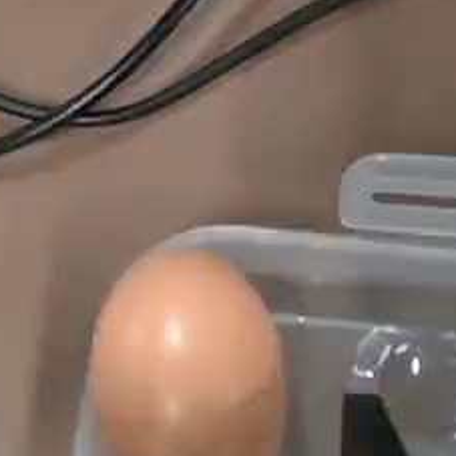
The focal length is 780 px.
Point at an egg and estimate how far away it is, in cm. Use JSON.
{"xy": [185, 358], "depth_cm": 16.3}
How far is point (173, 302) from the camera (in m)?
0.17
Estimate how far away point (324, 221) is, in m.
0.21
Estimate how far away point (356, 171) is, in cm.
20.0
